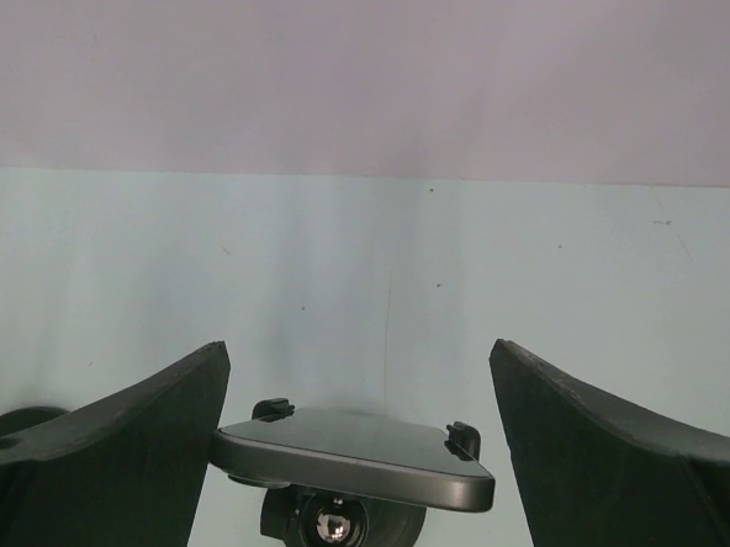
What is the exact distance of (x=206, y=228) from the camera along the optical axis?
433 millimetres

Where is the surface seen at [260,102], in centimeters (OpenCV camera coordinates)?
(-7.7, -12.5, 35.6)

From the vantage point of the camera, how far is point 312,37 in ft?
0.972

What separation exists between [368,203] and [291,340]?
14.0 centimetres

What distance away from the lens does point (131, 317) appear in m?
0.406

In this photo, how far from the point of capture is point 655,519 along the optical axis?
0.216ft

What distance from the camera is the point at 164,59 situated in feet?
1.048

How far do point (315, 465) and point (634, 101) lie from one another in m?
0.342

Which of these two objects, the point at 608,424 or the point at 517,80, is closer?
the point at 608,424

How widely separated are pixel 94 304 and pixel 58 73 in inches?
7.24

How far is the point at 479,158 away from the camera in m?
0.407

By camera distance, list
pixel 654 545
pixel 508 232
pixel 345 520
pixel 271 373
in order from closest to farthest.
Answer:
pixel 654 545, pixel 345 520, pixel 271 373, pixel 508 232

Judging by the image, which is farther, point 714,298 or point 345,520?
point 714,298

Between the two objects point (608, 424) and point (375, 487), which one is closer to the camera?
point (608, 424)

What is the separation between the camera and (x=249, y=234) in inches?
16.90

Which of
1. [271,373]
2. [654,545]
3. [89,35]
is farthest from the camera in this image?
[271,373]

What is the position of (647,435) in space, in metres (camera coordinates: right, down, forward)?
(0.044, 0.025, 0.074)

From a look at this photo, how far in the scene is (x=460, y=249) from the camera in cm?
41.8

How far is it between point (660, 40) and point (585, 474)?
29.6 cm

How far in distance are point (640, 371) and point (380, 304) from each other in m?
0.213

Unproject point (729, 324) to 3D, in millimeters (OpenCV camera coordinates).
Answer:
(297, 42, 388)

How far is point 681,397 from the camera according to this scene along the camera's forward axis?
0.369m

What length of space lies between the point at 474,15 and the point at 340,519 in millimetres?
269
